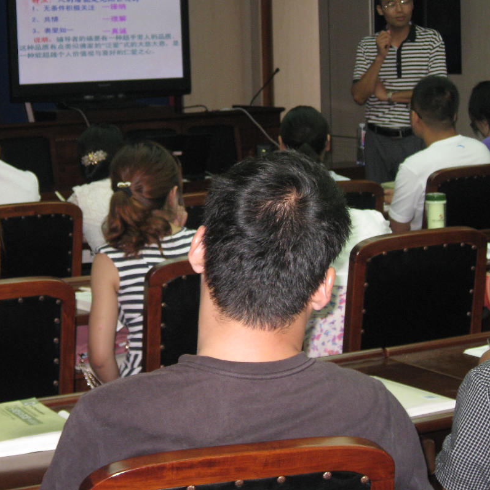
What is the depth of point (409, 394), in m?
1.825
